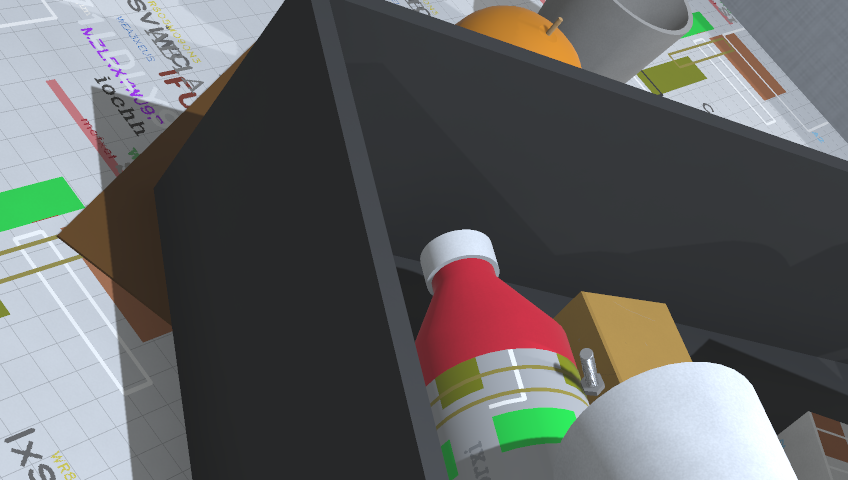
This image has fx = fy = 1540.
<question>Give me the depth of the bolt located at <591, 376>. Answer in inches. Just the number.</question>
<answer>21.9</answer>
<question>From this vantage point, how far off is the bottle located at <492, 367>? Answer in inches. Just the number.</question>
<answer>21.8</answer>
<question>Could you estimate how far pixel <184, 307> is from the camera? Answer in inches. Just the number.</question>
<answer>21.9</answer>
<question>depth of pixel <630, 22> relative to pixel <272, 173>, how much more
Answer in inches. Just the number.</question>
<answer>8.7</answer>
<question>Checking: how far is pixel <274, 48> from my camera right now? Answer in inches. Just the number.</question>
<answer>21.2</answer>
<question>Can you tell how far pixel <492, 443> is from the camera? Answer in inches. Just the number.</question>
<answer>21.1</answer>
